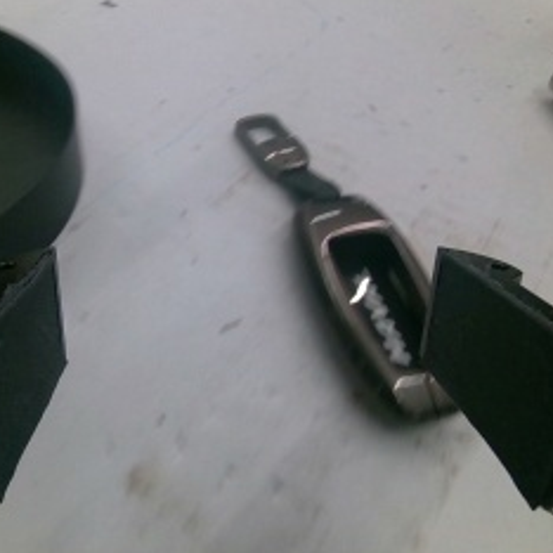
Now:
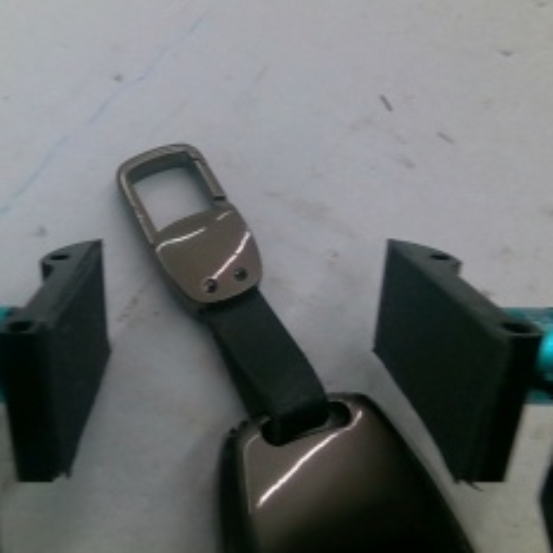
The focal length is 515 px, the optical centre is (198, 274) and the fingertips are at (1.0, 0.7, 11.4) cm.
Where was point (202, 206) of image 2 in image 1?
[278, 143]
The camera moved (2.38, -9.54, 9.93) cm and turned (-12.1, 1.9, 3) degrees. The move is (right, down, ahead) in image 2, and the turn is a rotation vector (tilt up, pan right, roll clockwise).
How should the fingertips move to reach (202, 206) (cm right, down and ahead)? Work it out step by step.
Same point in image 1: (278, 143)
Lens distortion: small
Without the rotation = (278, 143) rotated by (12.1, -1.9, -3) degrees = (256, 16)
Disparity in y = 16 - 206 = -190 px
Pixels from centre = 16 - 274 = -258 px
Depth = (focal length * move down - pixels from centre * move ahead) / disparity = (515 * (-9.54) - (-258) * 9.93) / (-190) = (-4913.1 - (-2561.94)) / (-190) = -2351.16 / (-190) = 12.4 cm
Right of the camera = (x - centre x) * depth / focal length = (202 - 198) * 12.4 / 515 = 0.1 cm
Down from the camera = (y - centre y) * depth / focal length = (206 - 274) * 12.4 / 515 = -1.6 cm
From the fingertips = (right, down, depth) - fingertips = (0.1, -1.6, 12.4) - (1.0, 0.7, 11.4) = (-0.9, -2.3, 1.0) cm
Between the fingers? no
